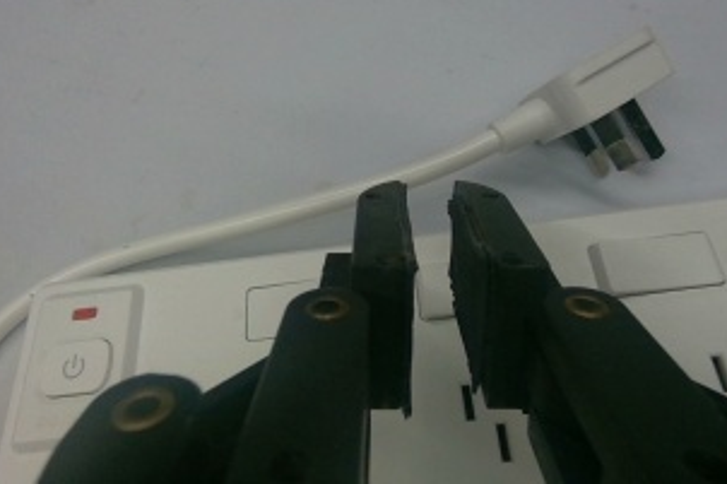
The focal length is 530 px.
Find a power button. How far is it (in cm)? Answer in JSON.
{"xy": [75, 367], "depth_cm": 13.0}
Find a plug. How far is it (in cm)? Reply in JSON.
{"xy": [583, 104], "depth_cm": 14.3}
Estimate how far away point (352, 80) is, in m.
0.197
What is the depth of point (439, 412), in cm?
11.9
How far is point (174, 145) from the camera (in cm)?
19.3
